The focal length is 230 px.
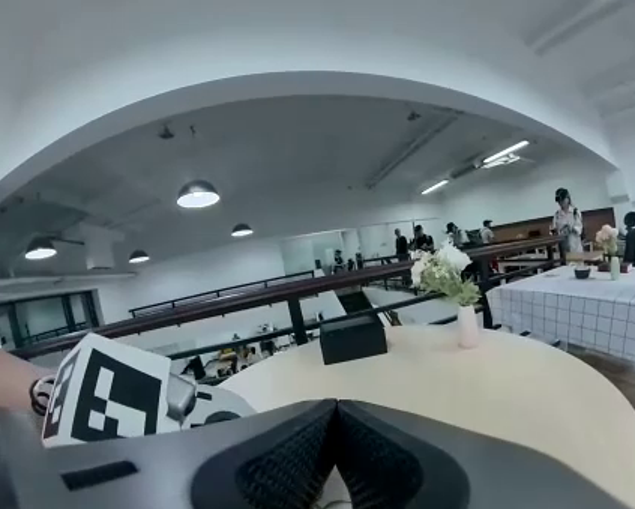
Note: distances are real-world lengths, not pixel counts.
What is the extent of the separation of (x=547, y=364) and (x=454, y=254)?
13.92 inches

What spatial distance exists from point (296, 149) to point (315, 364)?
4199 mm

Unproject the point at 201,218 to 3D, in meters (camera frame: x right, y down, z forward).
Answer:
(-2.654, -0.877, 5.075)

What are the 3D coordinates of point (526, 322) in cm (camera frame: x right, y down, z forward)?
(106.4, 30.7, 84.6)

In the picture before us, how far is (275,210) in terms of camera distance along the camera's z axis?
5284 millimetres

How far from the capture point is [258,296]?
102.3 cm

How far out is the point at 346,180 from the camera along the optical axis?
17.619ft

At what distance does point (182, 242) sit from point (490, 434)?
5.935 meters

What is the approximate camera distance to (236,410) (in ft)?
0.576

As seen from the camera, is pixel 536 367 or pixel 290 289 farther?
pixel 290 289

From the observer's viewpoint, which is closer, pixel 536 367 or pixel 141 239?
pixel 536 367

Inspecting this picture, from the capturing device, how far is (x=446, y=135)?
3.807 metres

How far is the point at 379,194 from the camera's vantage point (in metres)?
5.456

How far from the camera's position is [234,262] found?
17.098ft

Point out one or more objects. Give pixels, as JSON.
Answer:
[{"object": "case", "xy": [320, 503]}]

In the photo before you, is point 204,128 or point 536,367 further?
point 204,128

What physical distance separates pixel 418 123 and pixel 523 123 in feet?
7.688

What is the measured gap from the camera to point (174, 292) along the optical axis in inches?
199.31
